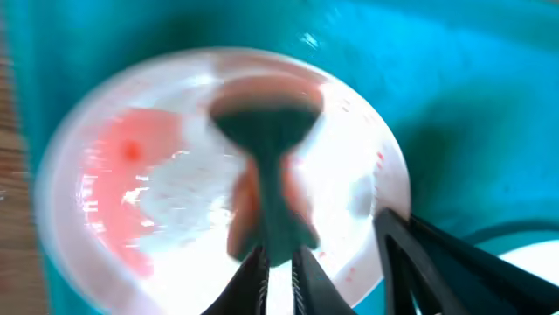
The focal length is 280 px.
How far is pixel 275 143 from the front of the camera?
0.148 meters

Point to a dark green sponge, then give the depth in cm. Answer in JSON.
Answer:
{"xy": [265, 131], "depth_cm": 14.5}

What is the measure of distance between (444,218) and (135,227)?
0.191 meters

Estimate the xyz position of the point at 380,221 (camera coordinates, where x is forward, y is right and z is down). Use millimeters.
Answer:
(162, 57, 36)

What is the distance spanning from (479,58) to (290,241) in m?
0.142

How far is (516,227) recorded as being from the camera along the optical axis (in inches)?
7.65

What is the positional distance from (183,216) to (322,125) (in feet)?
0.304

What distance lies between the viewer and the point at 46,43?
0.120 metres

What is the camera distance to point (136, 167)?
0.147 metres

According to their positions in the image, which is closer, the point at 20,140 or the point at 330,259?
the point at 20,140

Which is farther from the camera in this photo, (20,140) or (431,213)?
(431,213)

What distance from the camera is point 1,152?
0.461ft

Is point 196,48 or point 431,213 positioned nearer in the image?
point 196,48

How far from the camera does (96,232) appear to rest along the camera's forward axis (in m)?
0.161

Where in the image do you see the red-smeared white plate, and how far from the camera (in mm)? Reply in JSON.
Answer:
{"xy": [175, 206], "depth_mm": 157}

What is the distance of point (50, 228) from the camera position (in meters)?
0.158

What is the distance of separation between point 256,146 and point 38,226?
0.134 metres

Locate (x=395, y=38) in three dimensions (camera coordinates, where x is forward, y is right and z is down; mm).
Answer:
(133, 54, -57)

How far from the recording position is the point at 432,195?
175 mm
